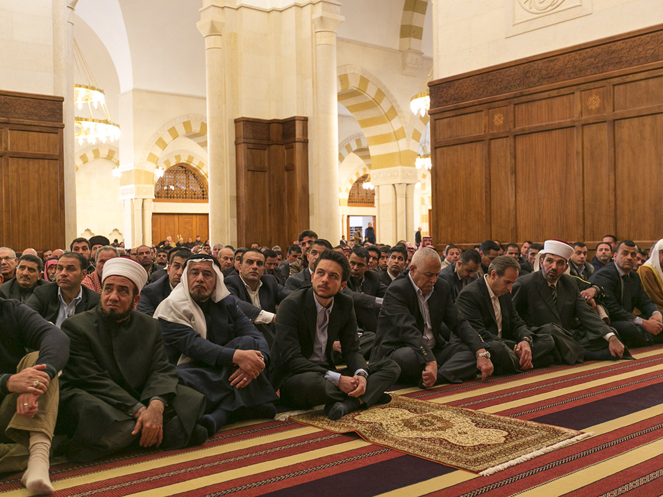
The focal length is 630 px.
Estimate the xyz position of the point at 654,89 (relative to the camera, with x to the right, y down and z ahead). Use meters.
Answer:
(3.11, -1.54, 6.14)

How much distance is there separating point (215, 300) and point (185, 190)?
1624cm

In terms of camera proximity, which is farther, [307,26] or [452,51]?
[307,26]

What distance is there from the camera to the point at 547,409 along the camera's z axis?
3.21 m

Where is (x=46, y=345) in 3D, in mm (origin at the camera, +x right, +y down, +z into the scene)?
(-1116, 380, 2445)

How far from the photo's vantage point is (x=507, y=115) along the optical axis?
23.7ft

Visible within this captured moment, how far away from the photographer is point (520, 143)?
716 cm

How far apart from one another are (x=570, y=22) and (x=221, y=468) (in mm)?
6096

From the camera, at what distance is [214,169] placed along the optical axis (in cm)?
972

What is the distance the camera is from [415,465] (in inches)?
95.3

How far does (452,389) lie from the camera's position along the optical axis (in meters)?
3.72

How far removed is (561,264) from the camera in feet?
14.7

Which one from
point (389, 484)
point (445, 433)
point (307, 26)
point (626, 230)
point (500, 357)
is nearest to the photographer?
point (389, 484)

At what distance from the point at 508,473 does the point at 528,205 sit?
5.23m

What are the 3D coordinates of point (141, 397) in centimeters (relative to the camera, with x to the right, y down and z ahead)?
(-81, 63, 266)

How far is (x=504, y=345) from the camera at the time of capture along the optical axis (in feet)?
13.4

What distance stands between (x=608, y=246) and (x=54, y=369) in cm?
537

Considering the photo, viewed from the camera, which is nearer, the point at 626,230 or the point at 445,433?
the point at 445,433

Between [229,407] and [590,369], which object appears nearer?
[229,407]

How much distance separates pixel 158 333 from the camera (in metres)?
2.81

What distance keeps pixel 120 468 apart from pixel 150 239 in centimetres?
1470

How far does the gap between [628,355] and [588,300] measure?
538 millimetres

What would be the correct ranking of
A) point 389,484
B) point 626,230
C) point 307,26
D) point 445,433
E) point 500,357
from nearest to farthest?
point 389,484 → point 445,433 → point 500,357 → point 626,230 → point 307,26
